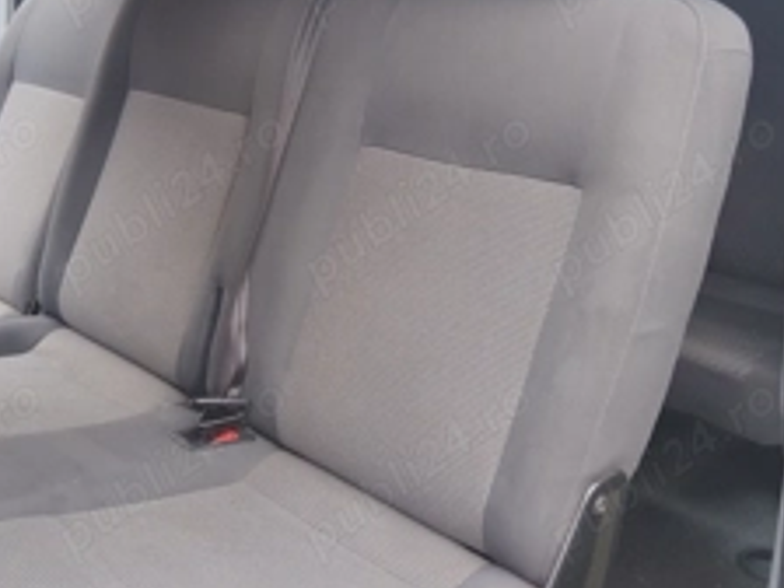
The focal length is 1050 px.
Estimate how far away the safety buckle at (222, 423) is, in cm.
130.1
